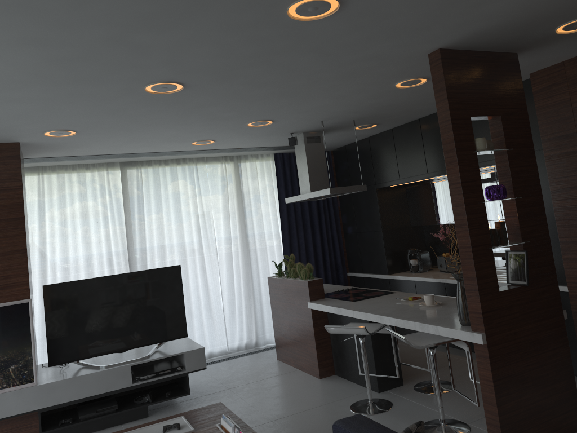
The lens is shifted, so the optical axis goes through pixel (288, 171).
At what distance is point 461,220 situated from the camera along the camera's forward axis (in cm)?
312

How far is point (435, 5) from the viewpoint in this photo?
2.51 metres

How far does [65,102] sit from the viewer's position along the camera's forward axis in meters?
3.35

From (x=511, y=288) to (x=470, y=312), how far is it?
0.32 m

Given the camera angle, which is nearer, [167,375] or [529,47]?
[529,47]

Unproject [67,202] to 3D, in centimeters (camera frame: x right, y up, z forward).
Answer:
(-259, -35, 585)

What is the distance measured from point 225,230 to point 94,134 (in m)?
2.59

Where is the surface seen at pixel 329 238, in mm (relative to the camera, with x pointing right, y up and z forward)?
(588, -960, 7166)

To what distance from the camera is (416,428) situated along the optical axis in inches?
79.1

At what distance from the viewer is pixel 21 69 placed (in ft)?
8.72

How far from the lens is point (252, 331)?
650 cm

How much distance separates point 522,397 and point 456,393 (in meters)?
1.16

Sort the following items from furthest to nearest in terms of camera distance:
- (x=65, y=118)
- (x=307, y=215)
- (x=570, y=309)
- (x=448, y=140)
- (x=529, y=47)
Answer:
(x=307, y=215) → (x=570, y=309) → (x=65, y=118) → (x=529, y=47) → (x=448, y=140)

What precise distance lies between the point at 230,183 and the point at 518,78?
13.4ft

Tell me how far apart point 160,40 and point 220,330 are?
4.69 m

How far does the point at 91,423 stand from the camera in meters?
4.26

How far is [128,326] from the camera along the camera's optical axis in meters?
4.64

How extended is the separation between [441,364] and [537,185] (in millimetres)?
2368

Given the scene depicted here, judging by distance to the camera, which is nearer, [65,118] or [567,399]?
[567,399]

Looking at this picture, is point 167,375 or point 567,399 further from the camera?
point 167,375

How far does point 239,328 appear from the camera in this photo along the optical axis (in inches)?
255

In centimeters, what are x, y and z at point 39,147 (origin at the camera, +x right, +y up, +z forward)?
(-233, 23, 466)

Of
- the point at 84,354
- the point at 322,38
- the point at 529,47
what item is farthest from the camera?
the point at 84,354
